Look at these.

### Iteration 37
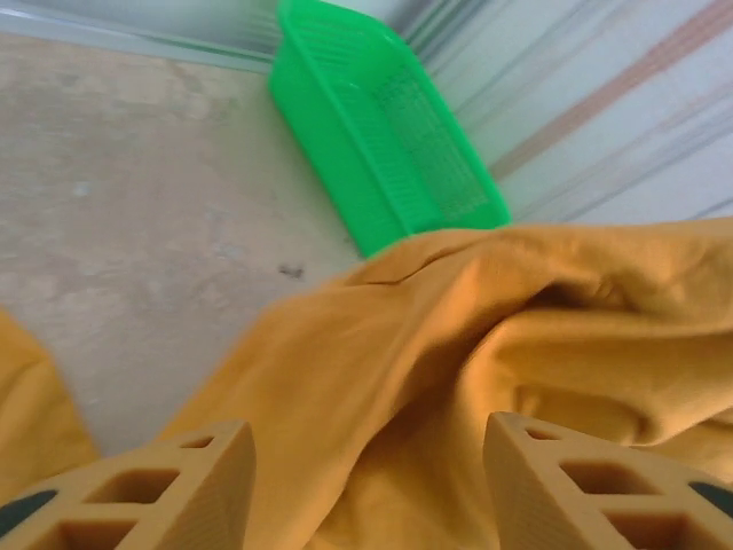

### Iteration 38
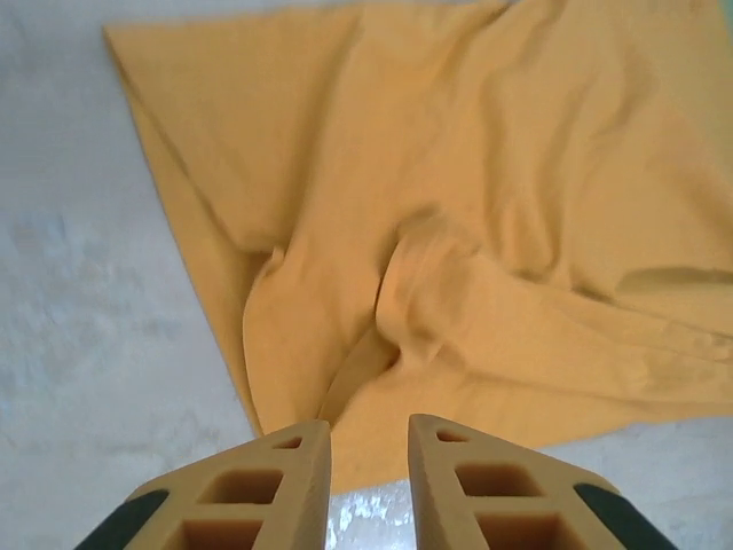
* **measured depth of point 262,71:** 11 inches
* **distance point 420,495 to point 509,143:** 13 inches
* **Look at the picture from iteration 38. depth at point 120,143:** 10 inches
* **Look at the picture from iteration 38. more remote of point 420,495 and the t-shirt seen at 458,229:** The t-shirt seen at 458,229
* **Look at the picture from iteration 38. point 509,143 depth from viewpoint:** 14 inches
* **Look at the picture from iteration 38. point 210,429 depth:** 10 inches
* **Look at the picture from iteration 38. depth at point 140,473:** 9 inches
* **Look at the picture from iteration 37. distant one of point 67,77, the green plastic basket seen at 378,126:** The green plastic basket seen at 378,126
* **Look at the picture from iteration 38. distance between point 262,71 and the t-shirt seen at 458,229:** 7 inches
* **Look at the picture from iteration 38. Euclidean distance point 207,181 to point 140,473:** 6 inches
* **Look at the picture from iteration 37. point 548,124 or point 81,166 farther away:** Point 548,124
